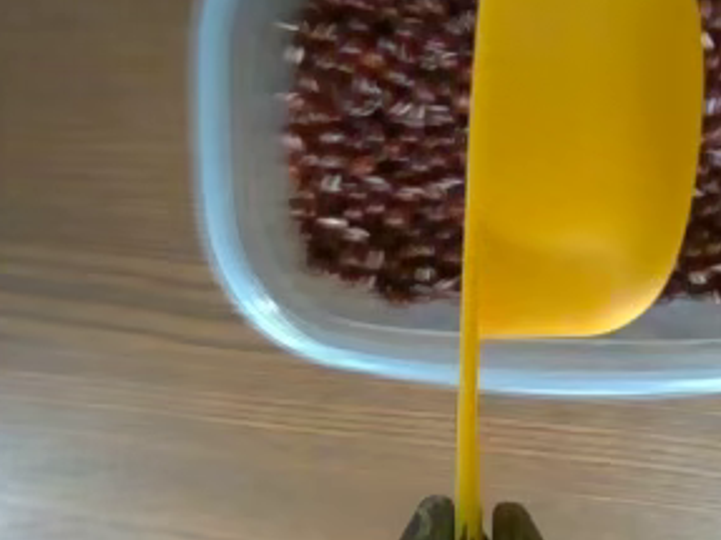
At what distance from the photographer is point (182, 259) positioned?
0.982 feet

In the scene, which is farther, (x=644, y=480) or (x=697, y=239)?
(x=644, y=480)

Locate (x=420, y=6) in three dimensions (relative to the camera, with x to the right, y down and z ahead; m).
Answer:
(0.016, -0.069, 0.211)

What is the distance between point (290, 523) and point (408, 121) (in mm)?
156

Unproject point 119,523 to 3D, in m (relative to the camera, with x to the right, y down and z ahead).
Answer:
(-0.088, 0.094, 0.323)

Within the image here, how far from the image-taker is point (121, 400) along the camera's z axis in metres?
0.316

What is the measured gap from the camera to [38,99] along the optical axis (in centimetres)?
31.3

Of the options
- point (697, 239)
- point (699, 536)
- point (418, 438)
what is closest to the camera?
point (697, 239)

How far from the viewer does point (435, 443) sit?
0.272 m

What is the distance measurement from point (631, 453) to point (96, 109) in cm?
21.9

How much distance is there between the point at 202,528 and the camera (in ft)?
1.016

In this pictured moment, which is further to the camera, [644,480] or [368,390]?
[368,390]

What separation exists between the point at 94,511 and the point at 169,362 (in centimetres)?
6.8

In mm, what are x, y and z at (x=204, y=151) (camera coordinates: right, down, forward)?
(-37, -29, 206)

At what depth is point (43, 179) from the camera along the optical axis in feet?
1.039

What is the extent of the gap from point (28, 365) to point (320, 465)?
0.121m

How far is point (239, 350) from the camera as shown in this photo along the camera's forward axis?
295 mm

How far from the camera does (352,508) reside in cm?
28.6

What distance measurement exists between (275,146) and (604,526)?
0.156 m

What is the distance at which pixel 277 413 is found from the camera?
0.292 meters

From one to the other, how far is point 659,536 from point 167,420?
0.577 feet

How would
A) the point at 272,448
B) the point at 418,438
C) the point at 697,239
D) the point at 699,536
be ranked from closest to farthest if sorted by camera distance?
the point at 697,239 < the point at 699,536 < the point at 418,438 < the point at 272,448

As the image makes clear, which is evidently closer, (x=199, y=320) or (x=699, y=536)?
(x=699, y=536)
